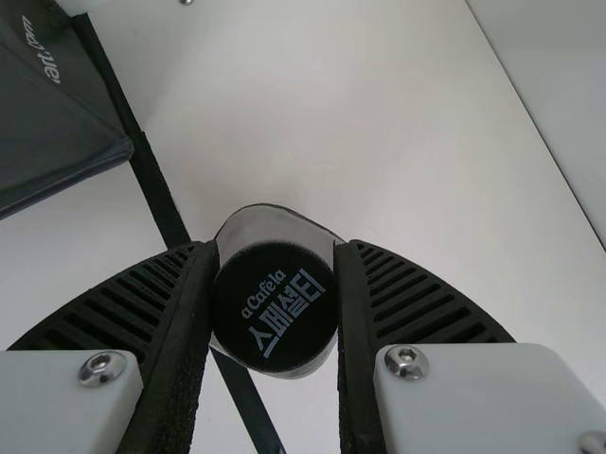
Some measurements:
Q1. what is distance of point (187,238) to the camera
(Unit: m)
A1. 0.285 meters

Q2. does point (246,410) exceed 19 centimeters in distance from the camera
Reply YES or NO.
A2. YES

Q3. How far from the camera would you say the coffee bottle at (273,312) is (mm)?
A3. 103 millimeters

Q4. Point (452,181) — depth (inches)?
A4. 12.0 inches

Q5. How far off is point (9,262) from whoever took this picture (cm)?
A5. 27.5 centimeters

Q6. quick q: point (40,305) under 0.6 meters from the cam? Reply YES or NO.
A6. YES

